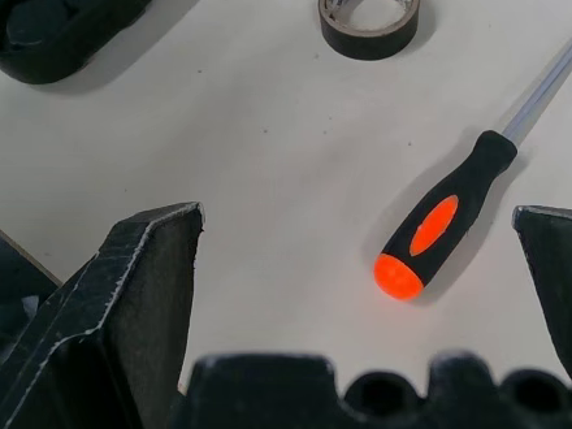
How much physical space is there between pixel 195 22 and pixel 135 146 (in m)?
0.08

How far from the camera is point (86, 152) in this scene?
266 mm

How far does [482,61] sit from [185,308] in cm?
21.2

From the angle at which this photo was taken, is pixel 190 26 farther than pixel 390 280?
Yes

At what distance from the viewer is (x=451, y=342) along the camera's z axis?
200mm

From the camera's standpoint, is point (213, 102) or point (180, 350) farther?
point (213, 102)

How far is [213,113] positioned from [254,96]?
0.02 m

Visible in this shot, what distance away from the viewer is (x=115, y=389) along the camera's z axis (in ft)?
0.20

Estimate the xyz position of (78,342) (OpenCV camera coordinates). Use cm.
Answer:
(-2.3, 1.4, 5.9)

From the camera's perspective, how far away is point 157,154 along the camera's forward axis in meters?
0.26

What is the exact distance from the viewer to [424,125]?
238mm

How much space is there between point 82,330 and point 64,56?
0.25 metres

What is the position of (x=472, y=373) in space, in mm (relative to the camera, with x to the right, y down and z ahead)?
(21, 18, 56)

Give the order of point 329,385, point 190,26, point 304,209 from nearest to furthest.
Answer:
point 329,385 < point 304,209 < point 190,26

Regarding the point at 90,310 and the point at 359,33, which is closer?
the point at 90,310

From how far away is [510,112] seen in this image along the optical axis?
23.2 centimetres

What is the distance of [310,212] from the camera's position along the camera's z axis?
237 millimetres

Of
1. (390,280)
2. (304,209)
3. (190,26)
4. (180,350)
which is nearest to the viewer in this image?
(180,350)

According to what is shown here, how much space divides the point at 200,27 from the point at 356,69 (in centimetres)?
9.2

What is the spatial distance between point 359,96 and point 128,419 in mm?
212

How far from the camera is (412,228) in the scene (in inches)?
7.95

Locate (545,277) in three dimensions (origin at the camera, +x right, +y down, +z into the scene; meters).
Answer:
(0.048, 0.012, 0.091)

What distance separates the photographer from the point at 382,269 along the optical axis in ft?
0.66
